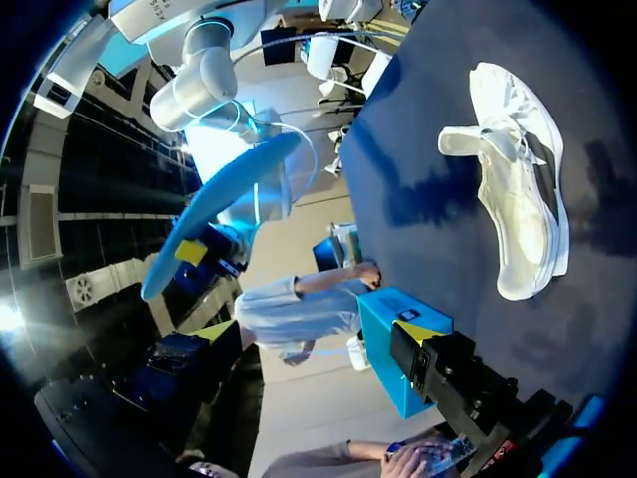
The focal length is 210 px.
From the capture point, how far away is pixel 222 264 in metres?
0.29

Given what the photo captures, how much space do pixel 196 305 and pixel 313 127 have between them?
470.8 cm

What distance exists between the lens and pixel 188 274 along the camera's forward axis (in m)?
0.29

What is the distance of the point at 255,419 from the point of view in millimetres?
3349

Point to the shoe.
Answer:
(513, 189)

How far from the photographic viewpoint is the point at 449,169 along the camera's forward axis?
327mm

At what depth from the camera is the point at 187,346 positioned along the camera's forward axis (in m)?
0.06

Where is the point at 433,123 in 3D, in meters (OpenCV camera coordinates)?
(0.233, -0.239, 0.322)

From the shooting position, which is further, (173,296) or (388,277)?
(173,296)

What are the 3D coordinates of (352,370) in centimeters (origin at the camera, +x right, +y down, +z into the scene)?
(43.9, 153.4, 218.7)

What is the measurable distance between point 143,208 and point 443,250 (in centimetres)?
478.0

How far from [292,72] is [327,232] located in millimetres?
2033

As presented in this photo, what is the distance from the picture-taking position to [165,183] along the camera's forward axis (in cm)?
388.9

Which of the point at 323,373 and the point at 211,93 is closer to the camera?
the point at 211,93

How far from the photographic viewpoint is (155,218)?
140.06 inches

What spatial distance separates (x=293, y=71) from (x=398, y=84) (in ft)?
7.61

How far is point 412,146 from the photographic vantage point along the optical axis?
420mm

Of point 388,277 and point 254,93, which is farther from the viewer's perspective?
point 254,93
